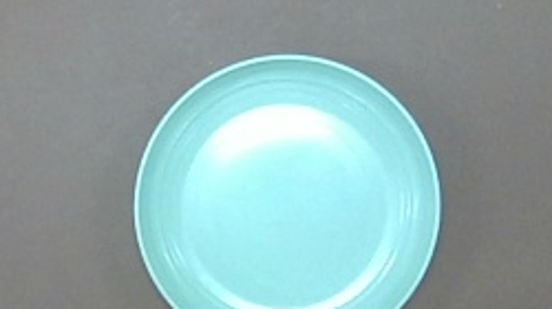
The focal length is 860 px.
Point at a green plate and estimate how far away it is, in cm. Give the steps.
Pixel: (288, 206)
Endpoints: (133, 207), (442, 207)
Size in pixels = 442 − 133 = 309 px
True size ≈ 19.9 cm
Distance from the camera = focal length × true size ÷ size in pixels = 860 × 19.9 ÷ 309 = 55.4 cm
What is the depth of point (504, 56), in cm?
56.2
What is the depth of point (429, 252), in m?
0.549
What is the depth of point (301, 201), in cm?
56.9
